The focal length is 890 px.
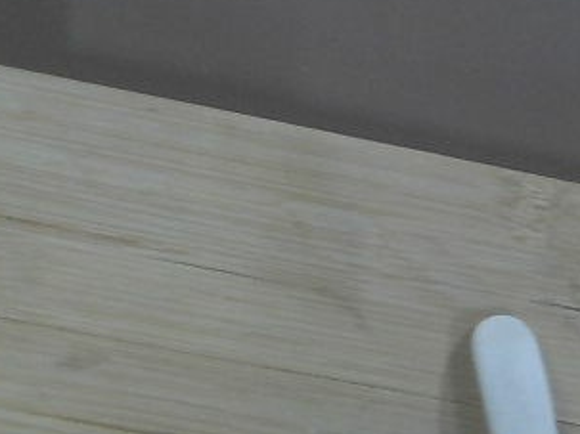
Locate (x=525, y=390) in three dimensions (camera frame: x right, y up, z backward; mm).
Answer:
(61, -45, -227)

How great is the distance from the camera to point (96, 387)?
0.238 metres

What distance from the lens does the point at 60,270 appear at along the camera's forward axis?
23.7 cm

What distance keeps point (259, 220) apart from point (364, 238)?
2.8 centimetres

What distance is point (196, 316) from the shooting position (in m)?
0.237

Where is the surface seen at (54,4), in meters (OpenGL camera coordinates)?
(-0.063, 0.058, -0.250)

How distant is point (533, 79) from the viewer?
24.9 centimetres

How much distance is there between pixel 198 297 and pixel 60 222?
0.130 feet

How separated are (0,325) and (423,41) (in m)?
0.135

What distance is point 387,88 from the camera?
0.249m

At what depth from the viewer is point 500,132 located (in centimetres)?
24.9

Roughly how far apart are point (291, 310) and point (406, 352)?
32 millimetres

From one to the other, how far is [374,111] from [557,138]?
5.4 centimetres

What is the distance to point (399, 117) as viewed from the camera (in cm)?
24.9

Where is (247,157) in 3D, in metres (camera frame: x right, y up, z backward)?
(-0.011, 0.016, -0.236)

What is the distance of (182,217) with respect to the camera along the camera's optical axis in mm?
237

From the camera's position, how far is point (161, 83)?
9.84 inches
